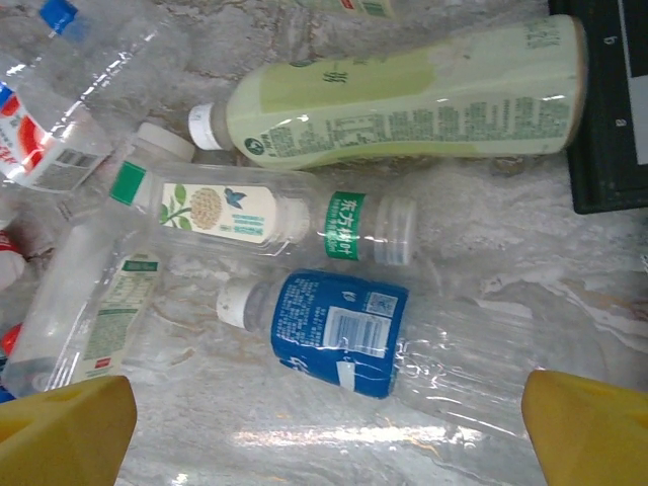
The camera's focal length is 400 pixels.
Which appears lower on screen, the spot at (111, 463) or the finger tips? The spot at (111, 463).
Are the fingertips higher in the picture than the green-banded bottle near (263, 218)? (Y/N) N.
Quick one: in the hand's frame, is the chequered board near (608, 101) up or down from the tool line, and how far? 0.053 m up.
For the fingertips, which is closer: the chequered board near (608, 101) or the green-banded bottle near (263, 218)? The green-banded bottle.
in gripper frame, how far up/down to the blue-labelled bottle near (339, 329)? 0.055 m down.
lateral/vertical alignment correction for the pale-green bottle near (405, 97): 0.039 m to the right, 0.054 m up.
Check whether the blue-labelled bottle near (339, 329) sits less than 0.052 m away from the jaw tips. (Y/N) N.
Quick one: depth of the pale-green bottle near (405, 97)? 0.196 m.
